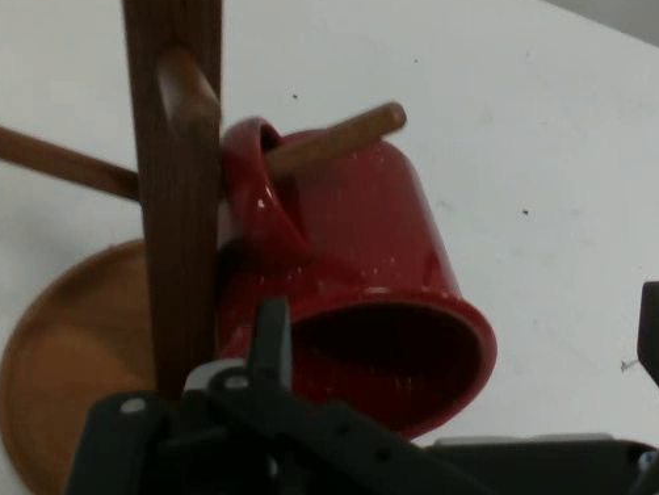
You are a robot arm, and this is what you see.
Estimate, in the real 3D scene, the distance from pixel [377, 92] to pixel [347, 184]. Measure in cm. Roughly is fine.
~23cm
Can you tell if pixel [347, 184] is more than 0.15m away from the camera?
yes
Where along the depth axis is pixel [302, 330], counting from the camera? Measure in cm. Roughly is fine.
~32cm
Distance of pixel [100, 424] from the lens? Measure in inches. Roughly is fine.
~5in
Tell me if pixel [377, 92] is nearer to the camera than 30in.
yes
